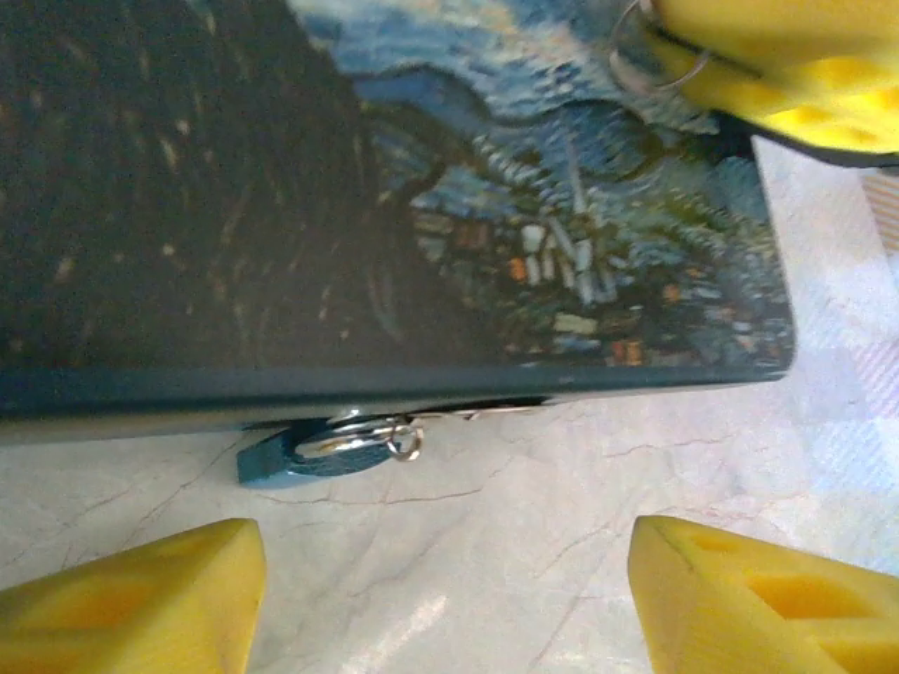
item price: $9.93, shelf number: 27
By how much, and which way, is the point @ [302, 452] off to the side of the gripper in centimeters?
Left 2.6 centimeters.

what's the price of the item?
$9.93

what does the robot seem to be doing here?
probably reaching for something on the table

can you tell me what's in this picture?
two yellow gripper fingers are over a pale marbled surface, near a dark case or box with a swirly painted design, a small teal item with metal rings, and a bright yellow object in the corner.

